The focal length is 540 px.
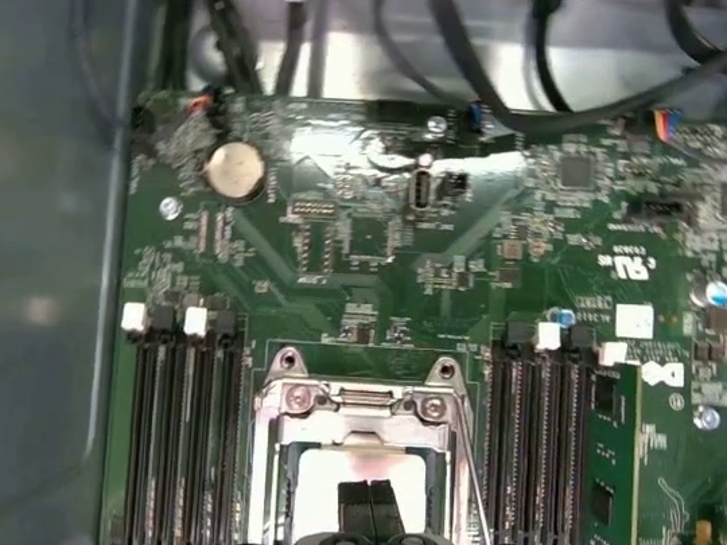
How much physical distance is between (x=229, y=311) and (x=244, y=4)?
13.1 cm

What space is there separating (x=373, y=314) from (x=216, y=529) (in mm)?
93

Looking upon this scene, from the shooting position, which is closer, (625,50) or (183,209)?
(183,209)

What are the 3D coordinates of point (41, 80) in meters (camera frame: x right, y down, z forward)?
(-0.087, -0.052, 0.140)

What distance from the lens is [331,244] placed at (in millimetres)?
192

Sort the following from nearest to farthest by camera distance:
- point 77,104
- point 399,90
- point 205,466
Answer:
point 77,104
point 205,466
point 399,90

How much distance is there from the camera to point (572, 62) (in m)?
0.22

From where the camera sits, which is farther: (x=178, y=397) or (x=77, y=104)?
(x=178, y=397)

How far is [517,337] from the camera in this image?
0.573 ft

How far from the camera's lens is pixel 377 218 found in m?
0.19

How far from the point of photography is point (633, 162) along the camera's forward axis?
200mm

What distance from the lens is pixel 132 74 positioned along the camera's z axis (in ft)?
0.63

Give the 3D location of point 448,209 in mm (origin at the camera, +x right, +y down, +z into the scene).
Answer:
(31, -23, 195)

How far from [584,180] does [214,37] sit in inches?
6.02

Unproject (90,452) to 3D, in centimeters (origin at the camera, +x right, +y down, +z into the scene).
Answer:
(-9.3, 6.1, 17.4)

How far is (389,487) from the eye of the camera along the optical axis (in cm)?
14.6

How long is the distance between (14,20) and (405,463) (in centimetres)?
16.8

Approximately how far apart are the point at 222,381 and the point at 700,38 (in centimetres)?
20.3

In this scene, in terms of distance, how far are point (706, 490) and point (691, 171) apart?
0.373ft

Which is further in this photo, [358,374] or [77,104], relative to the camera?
[358,374]

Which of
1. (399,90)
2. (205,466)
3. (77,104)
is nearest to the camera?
(77,104)

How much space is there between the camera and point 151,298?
18.7cm

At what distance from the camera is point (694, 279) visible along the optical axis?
0.643ft
